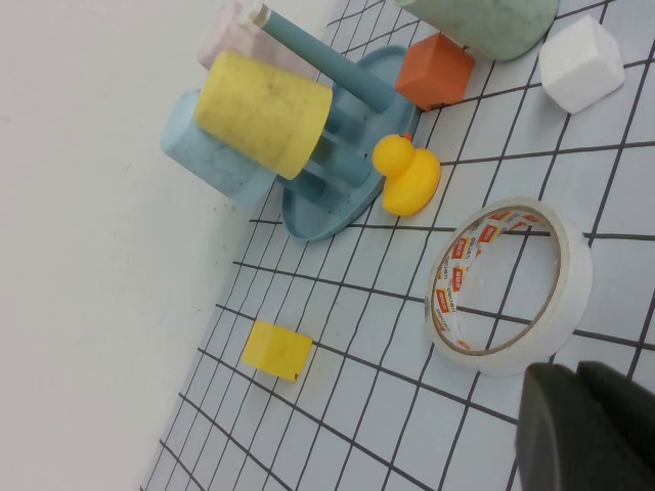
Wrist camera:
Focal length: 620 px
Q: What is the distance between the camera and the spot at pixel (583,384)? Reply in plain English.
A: Looks like 103 millimetres.
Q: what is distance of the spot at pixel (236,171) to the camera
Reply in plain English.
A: Somewhere near 500 millimetres.
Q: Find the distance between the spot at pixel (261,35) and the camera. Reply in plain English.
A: That's 509 millimetres.
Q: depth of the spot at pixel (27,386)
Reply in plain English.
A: That's 577 millimetres.
